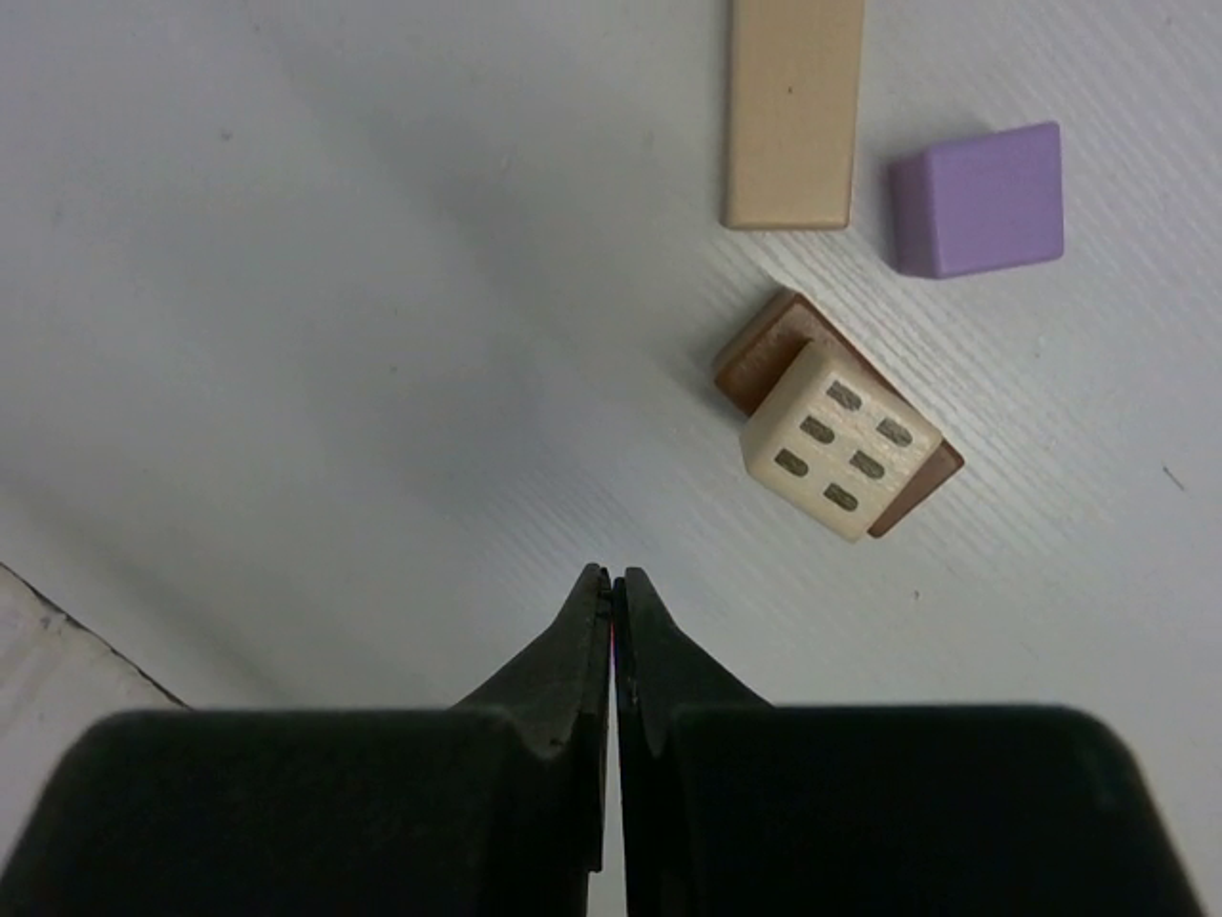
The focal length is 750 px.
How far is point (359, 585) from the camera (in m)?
0.237
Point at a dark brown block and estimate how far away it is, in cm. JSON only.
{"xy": [760, 352], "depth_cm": 17.8}
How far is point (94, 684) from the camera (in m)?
0.255
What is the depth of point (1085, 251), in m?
0.194
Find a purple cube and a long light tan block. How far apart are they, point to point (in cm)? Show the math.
Purple cube: pixel (978, 201), depth ~ 16.6 cm
Long light tan block: pixel (795, 48), depth ~ 17.4 cm
Difference across the image ~ 5.5 cm
Depth difference = 17.4 - 16.6 = 0.8 cm
Total distance = sqrt(difference across the image**2 + depth difference**2) = sqrt(5.5**2 + 0.8**2) = 5.6 cm
